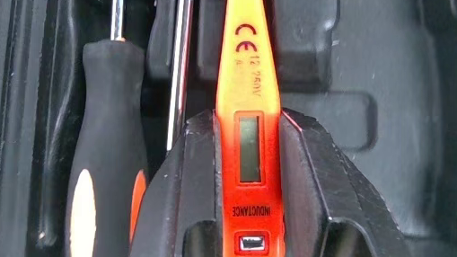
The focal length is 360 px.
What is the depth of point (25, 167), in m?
0.104
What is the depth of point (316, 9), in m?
0.102
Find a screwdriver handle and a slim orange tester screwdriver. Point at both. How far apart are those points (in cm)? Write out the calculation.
Screwdriver handle: pixel (106, 155), depth ≈ 10.4 cm
Slim orange tester screwdriver: pixel (247, 65), depth ≈ 9.2 cm
Gap across the image ≈ 4.7 cm
Depth gap = 10.4 - 9.2 = 1.2 cm
Total distance = sqrt(gap across the image^2 + depth gap^2) = sqrt(4.7^2 + 1.2^2) = 4.9 cm
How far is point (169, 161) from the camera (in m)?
0.074
